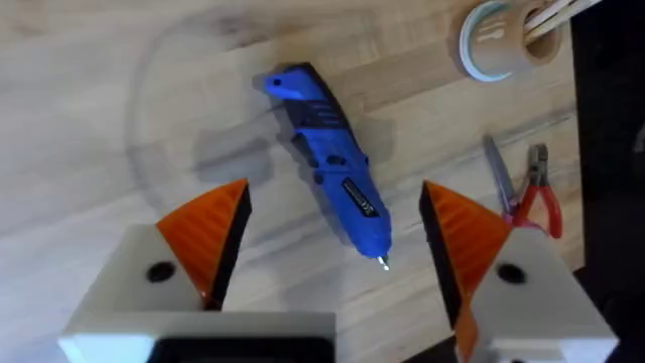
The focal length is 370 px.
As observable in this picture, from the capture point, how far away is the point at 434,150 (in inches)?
16.05

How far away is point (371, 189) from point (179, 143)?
17.5 centimetres

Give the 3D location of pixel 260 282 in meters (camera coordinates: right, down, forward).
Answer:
(-0.066, 0.107, 0.369)

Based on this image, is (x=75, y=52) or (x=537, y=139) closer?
(x=75, y=52)

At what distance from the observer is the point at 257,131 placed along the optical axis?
0.339m

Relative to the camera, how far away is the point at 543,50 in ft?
1.148

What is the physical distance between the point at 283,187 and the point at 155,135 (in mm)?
121

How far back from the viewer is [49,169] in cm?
29.0

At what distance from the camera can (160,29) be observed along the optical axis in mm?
300

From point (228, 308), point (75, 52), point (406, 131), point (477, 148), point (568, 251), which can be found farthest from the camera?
point (568, 251)

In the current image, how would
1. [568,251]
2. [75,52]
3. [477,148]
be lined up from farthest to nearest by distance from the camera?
[568,251], [477,148], [75,52]

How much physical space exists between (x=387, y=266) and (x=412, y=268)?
38 millimetres

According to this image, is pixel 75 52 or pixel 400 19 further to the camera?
pixel 400 19

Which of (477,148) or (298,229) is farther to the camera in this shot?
(477,148)

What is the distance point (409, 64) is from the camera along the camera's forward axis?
37.8cm

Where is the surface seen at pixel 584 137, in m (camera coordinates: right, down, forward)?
(0.333, -0.050, 0.478)

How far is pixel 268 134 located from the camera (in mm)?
343

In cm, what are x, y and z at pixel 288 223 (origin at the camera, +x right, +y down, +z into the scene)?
(-3.8, 4.7, 36.6)

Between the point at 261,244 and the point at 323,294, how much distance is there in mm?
92

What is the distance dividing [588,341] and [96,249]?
34.0 cm

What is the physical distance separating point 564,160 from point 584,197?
70mm

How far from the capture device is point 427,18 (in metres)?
0.377

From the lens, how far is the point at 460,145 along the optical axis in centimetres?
41.7
